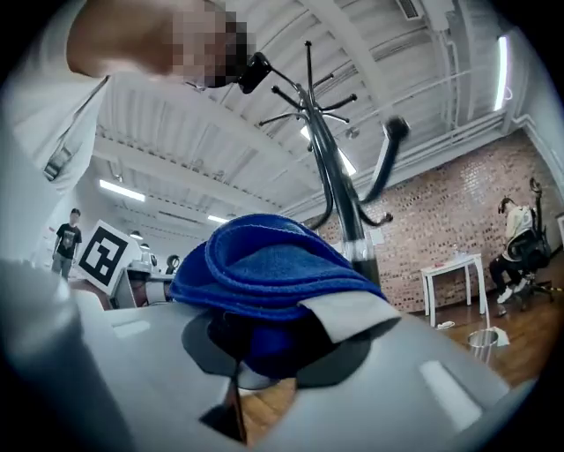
The spot at 240,193 has a depth from the camera of 9.7 feet.
In camera coordinates, the spot at 371,129 has a depth of 5.1 feet.
As the crow flies, the spot at 374,214 to the spot at 240,193 is 9.2 feet.
In camera coordinates, the spot at 374,214 has a depth of 6.8 feet.
The distance from the camera to the spot at 294,173 is 7.0 feet.
The vector from the spot at 294,173 to the spot at 270,191 has a length of 3.5 feet.
The spot at 371,129 and the spot at 218,121 are 7.1 feet apart.
